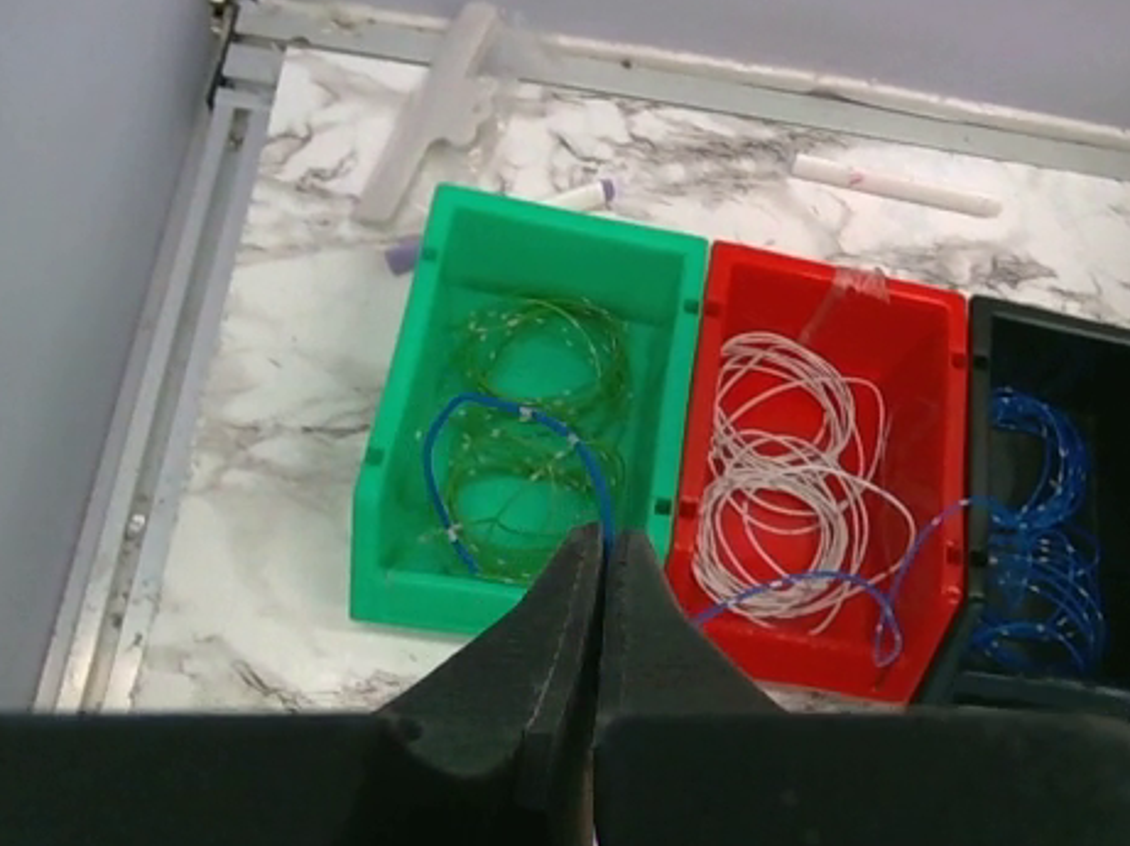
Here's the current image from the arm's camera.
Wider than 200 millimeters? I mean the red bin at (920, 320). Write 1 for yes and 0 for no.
0
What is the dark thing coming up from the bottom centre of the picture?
It is a pair of black gripper jaws closed together.
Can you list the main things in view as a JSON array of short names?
["green bin", "red bin", "black bin", "green wires", "white wires", "blue wires", "white marker-like sticks", "translucent plastic piece", "gripper jaws", "marble-patterned surface"]
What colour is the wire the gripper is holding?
Blue
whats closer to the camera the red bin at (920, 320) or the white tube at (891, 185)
The red bin
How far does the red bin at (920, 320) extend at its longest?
182 millimeters
